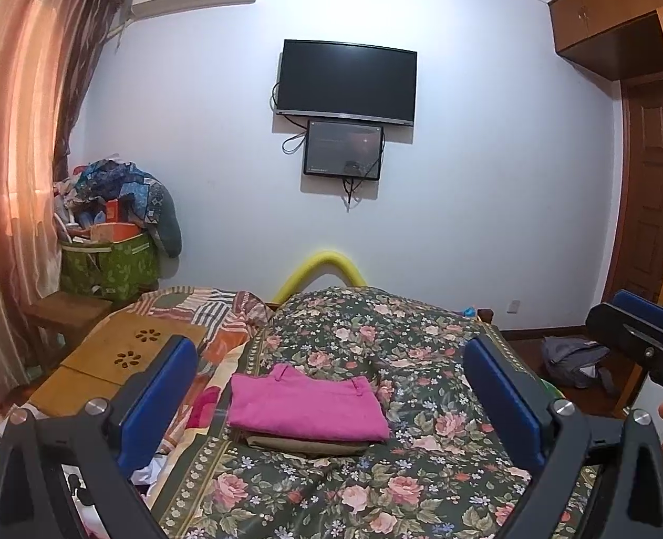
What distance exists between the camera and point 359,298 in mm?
1026

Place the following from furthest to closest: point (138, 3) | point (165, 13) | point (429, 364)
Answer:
point (165, 13) > point (138, 3) > point (429, 364)

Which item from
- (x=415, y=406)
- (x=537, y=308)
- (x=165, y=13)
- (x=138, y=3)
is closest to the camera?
(x=415, y=406)

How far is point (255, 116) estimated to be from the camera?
5.147ft

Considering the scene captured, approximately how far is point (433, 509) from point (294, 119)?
171.1 cm

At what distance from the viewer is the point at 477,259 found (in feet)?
5.967

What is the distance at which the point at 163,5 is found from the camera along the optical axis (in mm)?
1267

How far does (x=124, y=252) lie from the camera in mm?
1362

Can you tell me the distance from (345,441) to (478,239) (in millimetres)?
1623

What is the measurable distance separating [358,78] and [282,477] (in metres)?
1.680

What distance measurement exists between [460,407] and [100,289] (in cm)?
162.7

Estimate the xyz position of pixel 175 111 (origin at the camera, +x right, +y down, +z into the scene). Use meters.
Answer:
(-0.899, -0.893, 1.534)

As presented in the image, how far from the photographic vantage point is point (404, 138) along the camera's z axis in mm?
1618

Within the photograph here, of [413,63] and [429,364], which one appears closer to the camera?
[429,364]

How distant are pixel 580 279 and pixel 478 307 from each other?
92.8 cm

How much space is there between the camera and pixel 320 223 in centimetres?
173.9

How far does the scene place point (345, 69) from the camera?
144.0 cm

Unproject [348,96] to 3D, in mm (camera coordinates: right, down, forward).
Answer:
(86, -879, 1482)

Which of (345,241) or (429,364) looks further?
(345,241)

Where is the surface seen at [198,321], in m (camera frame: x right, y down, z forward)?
(-0.458, 0.186, 1.044)

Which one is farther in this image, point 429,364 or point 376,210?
point 376,210

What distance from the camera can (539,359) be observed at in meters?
1.684

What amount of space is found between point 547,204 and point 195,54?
2363 mm
